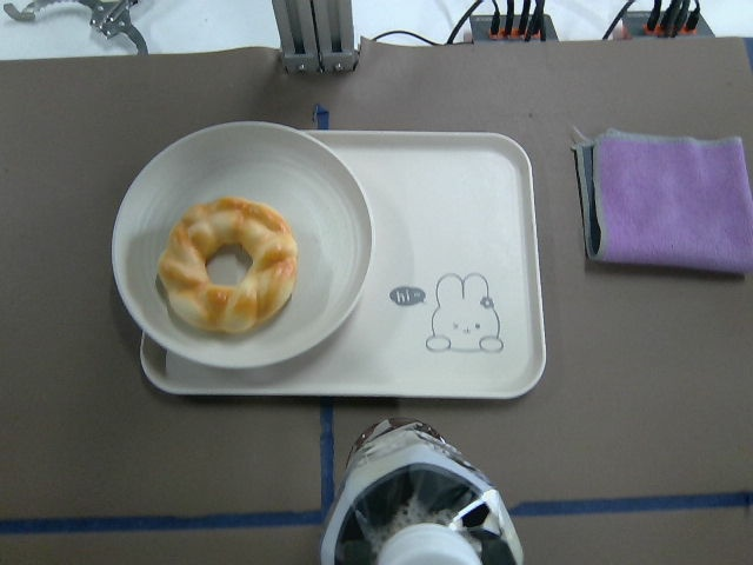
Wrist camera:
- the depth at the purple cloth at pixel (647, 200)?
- The range from the camera to the purple cloth at pixel (647, 200) is 44.9 cm.
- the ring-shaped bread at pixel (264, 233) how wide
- To grasp the ring-shaped bread at pixel (264, 233), the gripper must open about 10.2 cm.
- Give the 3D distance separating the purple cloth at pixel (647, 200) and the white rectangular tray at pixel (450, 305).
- The estimated distance from the white rectangular tray at pixel (450, 305) to the purple cloth at pixel (647, 200) is 18.6 cm.
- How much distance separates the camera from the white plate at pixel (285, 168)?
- In camera coordinates, the white plate at pixel (285, 168) has a depth of 45.9 cm.
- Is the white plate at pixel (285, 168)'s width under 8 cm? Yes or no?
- No
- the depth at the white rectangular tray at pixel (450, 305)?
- Looking through the camera, the white rectangular tray at pixel (450, 305) is about 43.5 cm away.
